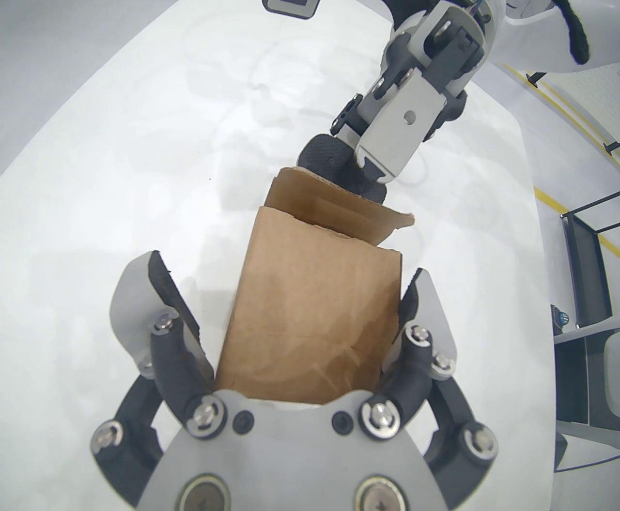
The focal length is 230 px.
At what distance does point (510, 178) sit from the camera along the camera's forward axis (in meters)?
0.357

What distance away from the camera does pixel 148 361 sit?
7.6 cm

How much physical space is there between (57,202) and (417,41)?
0.770ft

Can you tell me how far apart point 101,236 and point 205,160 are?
0.321 feet

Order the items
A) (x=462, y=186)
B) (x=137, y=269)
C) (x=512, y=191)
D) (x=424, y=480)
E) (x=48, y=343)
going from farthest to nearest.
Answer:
1. (x=512, y=191)
2. (x=462, y=186)
3. (x=48, y=343)
4. (x=137, y=269)
5. (x=424, y=480)

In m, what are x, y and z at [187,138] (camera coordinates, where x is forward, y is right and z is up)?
(0.195, -0.094, 0.104)

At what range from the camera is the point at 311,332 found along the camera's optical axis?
0.329 ft

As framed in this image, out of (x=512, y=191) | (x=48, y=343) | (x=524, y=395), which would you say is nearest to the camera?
(x=48, y=343)

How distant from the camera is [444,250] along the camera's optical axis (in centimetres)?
25.6

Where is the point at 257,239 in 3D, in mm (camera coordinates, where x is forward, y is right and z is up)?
(106, -18, 9)

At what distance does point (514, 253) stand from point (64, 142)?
0.501 metres

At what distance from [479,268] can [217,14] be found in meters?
0.432

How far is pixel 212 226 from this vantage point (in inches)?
7.12

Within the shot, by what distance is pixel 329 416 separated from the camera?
0.058 metres

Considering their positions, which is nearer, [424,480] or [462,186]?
[424,480]

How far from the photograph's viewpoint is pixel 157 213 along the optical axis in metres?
0.170

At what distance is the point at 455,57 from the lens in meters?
0.089

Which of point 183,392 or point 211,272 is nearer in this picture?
point 183,392

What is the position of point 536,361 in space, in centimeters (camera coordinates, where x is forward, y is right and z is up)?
(25.8, 29.2, -12.3)

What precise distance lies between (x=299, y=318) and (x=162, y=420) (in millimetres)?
116

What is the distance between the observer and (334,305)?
0.107 m

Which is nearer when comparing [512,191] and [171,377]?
[171,377]

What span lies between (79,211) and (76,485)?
0.168 m
